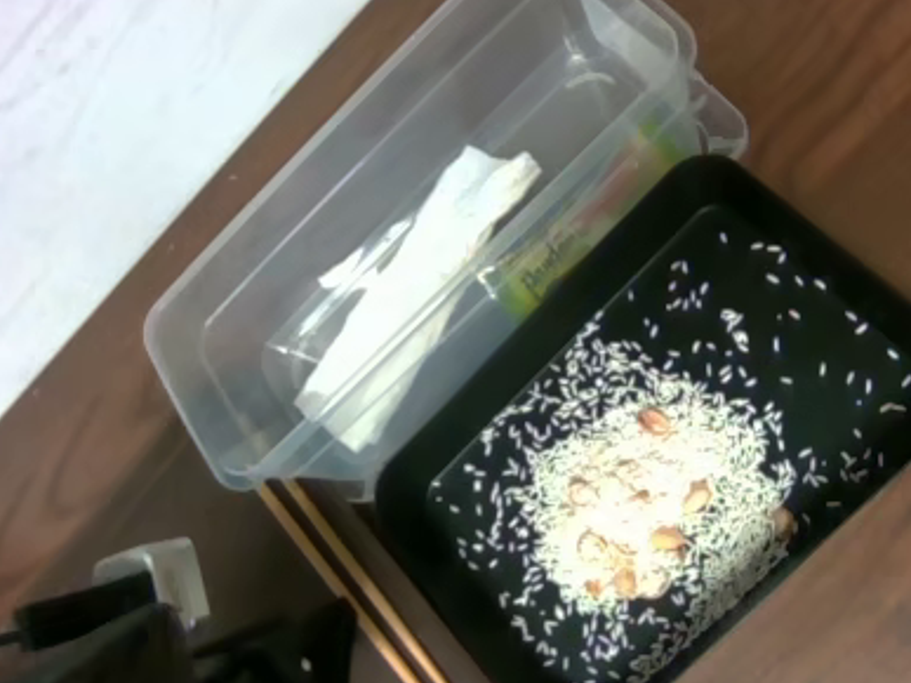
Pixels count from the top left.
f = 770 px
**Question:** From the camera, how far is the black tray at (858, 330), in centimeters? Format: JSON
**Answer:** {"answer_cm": 38.8}

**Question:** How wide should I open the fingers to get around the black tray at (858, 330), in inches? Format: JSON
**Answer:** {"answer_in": 7.5}

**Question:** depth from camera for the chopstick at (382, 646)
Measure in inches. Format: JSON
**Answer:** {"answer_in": 17.5}

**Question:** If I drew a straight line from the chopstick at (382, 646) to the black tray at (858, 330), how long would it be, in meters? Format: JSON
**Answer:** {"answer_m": 0.317}

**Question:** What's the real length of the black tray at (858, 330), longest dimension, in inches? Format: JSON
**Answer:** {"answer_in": 11.3}

